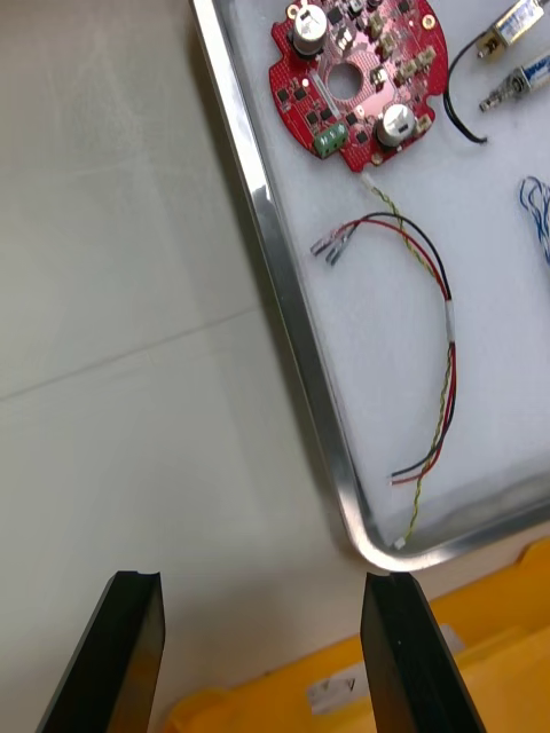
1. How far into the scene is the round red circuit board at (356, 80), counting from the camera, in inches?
Approximately 9.4 in
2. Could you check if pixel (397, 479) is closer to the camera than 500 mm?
Yes
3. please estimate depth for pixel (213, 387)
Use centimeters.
Approximately 25.2 cm
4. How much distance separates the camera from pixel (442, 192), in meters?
Approximately 0.256 m
